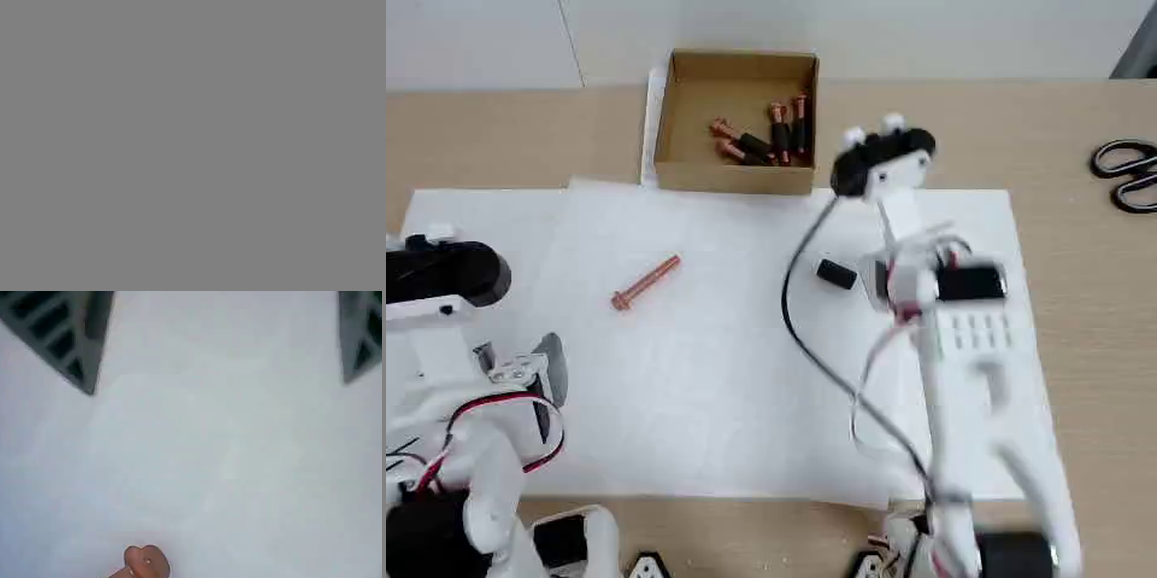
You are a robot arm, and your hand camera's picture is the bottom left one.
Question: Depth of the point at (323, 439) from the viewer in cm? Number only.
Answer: 24.5

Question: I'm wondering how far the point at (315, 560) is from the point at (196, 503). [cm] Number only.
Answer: 8.5

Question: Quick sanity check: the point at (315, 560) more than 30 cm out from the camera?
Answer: nope

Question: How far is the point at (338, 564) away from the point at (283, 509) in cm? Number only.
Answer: 4.9

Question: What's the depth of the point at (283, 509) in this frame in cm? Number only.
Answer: 23.8

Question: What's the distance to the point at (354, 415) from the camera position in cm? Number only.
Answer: 24.6

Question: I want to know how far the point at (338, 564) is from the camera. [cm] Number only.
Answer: 23.4

